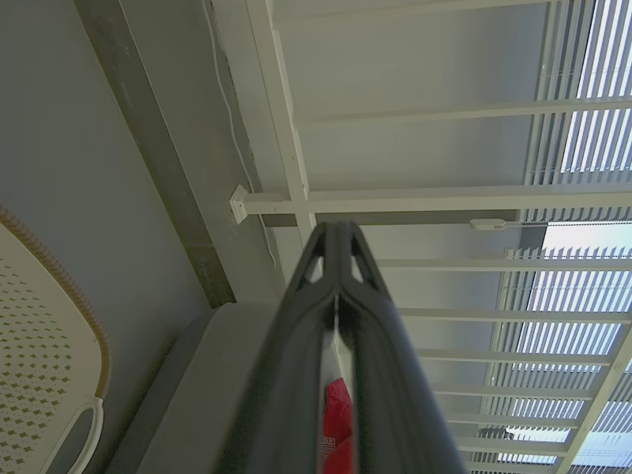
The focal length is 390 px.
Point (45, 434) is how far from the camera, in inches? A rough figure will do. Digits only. 16
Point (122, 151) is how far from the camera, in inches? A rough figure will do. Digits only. 26
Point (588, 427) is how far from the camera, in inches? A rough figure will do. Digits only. 50
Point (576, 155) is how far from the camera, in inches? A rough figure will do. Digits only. 32
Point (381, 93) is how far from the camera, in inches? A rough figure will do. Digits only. 38
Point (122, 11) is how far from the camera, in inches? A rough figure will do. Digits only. 22
